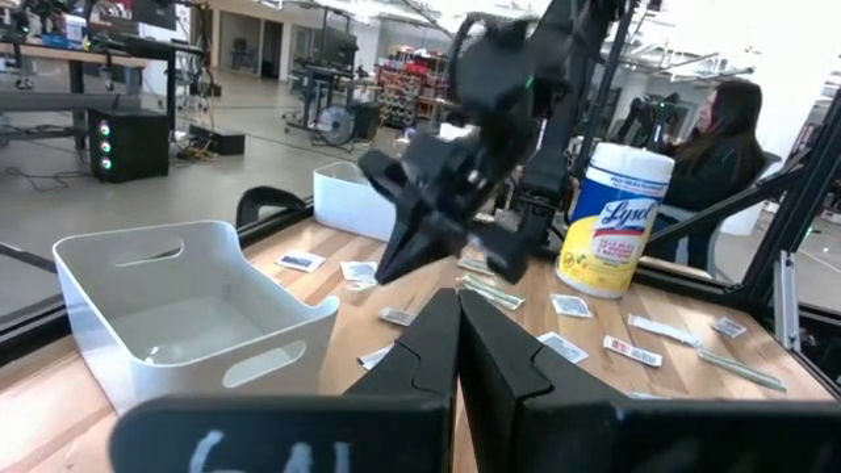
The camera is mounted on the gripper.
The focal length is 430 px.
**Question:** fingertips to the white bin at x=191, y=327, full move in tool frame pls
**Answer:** Left by 22.0 centimetres; down by 14.6 centimetres; forward by 23.4 centimetres

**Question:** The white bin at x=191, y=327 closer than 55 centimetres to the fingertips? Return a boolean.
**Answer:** True

